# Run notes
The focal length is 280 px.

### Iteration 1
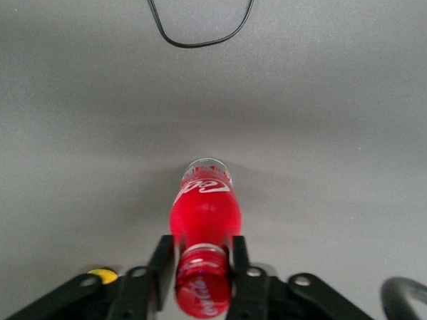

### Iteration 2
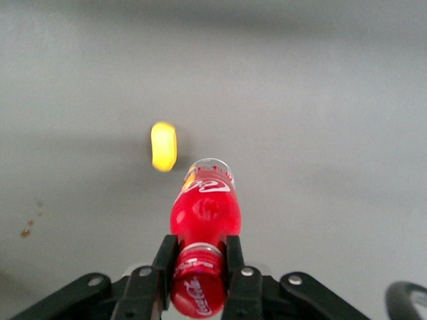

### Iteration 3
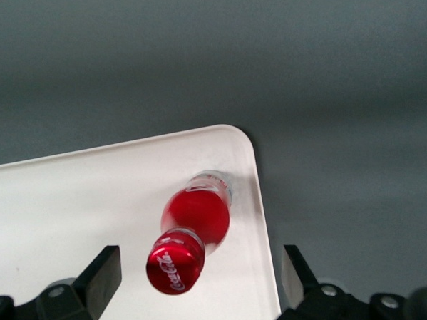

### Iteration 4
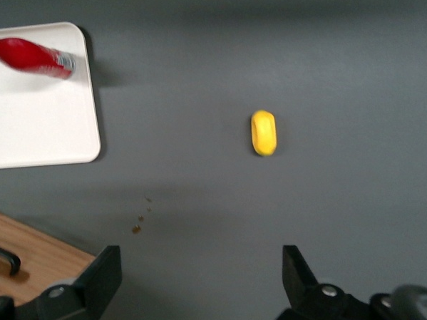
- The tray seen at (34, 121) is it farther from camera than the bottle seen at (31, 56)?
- Yes
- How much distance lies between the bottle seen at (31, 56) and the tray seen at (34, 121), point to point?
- 18 centimetres
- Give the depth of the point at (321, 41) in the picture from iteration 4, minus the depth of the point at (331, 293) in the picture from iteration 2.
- 40 centimetres
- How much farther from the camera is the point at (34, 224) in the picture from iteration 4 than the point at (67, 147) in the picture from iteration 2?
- 10 centimetres
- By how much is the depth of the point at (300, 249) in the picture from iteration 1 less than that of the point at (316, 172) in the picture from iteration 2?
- 20 centimetres
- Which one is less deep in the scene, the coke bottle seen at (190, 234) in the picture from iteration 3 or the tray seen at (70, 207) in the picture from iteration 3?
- The coke bottle
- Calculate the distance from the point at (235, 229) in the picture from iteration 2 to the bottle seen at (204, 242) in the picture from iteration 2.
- 3 centimetres
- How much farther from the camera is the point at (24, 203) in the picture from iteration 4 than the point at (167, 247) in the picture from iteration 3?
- 45 centimetres
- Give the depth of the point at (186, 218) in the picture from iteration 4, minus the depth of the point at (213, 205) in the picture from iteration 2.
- 40 centimetres
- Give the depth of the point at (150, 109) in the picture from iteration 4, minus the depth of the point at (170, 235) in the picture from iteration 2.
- 38 centimetres
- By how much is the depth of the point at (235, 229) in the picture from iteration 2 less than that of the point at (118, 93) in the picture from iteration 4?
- 36 centimetres
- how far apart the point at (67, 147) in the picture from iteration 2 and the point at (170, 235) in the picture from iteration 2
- 42 centimetres
